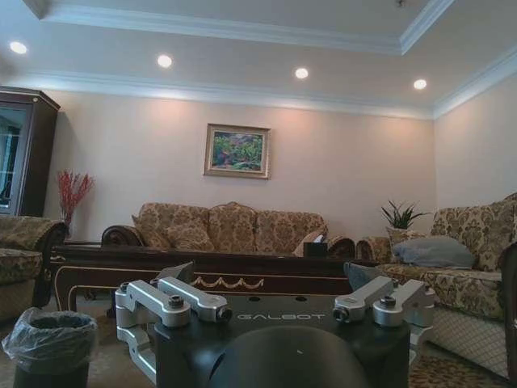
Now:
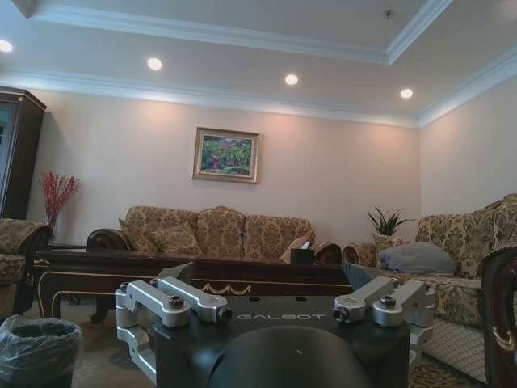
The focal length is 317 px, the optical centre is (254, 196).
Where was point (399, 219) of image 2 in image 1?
[414, 213]
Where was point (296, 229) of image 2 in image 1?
[309, 224]
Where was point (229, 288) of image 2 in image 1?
[241, 282]
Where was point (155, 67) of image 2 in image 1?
[165, 64]
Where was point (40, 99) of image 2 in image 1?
[54, 100]
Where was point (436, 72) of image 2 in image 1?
[451, 61]
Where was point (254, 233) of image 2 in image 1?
[266, 228]
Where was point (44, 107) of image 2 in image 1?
[58, 107]
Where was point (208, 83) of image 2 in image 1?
[218, 79]
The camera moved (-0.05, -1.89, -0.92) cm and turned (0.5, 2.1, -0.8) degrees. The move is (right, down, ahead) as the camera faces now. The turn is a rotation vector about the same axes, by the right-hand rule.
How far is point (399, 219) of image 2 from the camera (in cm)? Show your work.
In image 1: (414, 213)
Lens distortion: small
Corrected for the turn = (414, 213) rotated by (-0.5, -2.1, 0.8) degrees = (399, 218)
Shift in y = 218 − 219 = -1 px, too small to triangulate
Depth ≈ 383.7 cm
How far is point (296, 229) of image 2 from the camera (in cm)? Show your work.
In image 1: (309, 224)
Lens distortion: small
Corrected for the turn = (309, 224) rotated by (-0.5, -2.1, 0.8) degrees = (297, 227)
Shift in y = 227 − 229 = -2 px, too small to triangulate
Depth ≈ 333.9 cm
